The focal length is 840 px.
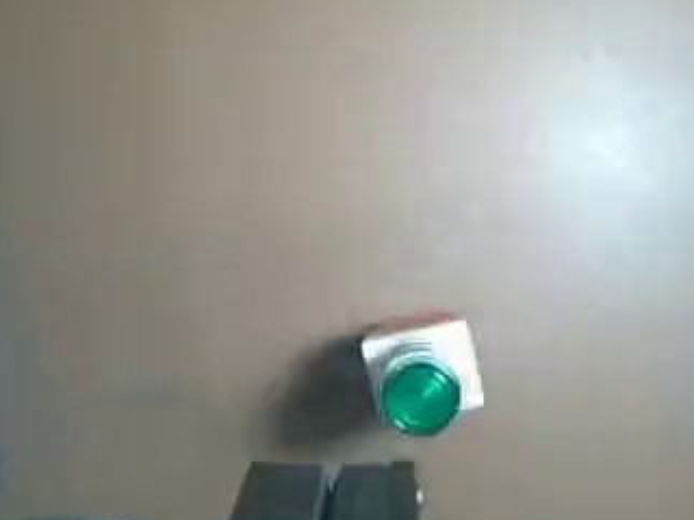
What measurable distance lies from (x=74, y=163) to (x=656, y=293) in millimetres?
235

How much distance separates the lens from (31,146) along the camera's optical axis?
1.109ft

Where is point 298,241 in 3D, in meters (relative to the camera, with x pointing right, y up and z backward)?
(-0.019, 0.007, -0.333)

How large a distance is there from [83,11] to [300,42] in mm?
86

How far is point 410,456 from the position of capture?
339 millimetres

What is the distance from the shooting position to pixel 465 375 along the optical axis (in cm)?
28.5

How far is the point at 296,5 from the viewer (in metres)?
0.323

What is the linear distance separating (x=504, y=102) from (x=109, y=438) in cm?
20.8

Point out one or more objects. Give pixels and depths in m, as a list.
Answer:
- green button (421,388): 0.253 m
- tabletop (228,42): 0.327 m

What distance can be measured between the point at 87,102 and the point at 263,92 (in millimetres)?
70

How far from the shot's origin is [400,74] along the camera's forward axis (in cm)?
32.3

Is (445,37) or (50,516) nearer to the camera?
(445,37)

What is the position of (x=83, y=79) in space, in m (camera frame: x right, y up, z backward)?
(-0.103, 0.071, -0.333)

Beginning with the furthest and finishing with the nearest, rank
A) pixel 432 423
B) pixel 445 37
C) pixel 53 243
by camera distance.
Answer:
pixel 53 243, pixel 445 37, pixel 432 423

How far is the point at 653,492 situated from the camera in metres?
0.332

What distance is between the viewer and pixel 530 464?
33.5cm

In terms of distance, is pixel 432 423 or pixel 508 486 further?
pixel 508 486

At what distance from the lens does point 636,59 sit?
1.032ft
